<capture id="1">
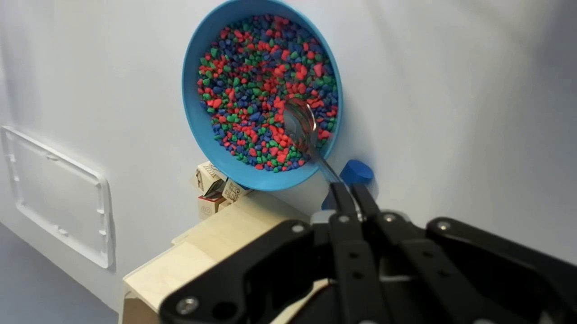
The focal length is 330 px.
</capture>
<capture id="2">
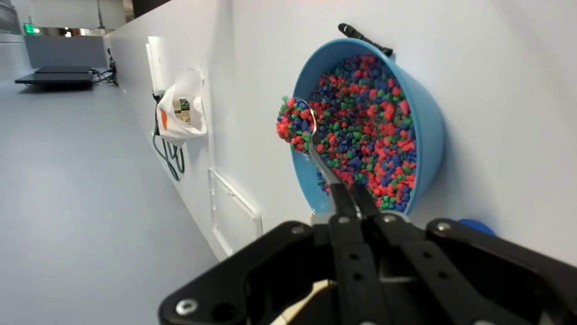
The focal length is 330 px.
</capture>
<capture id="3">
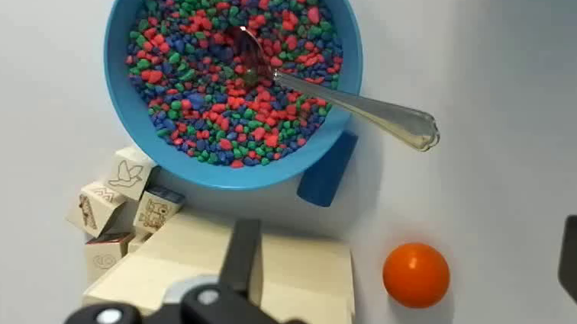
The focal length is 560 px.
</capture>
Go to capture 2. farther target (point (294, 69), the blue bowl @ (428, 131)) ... point (294, 69)
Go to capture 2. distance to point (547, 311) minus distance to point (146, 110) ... -212.1 centimeters
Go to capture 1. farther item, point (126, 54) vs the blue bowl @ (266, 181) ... point (126, 54)
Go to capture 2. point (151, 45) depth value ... 142.3 centimeters
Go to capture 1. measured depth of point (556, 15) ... 23.8 centimeters
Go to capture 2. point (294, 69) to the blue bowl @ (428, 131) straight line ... 26.6 centimeters
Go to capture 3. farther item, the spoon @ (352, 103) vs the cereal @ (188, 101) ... the cereal
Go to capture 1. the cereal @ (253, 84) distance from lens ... 34.8 centimeters
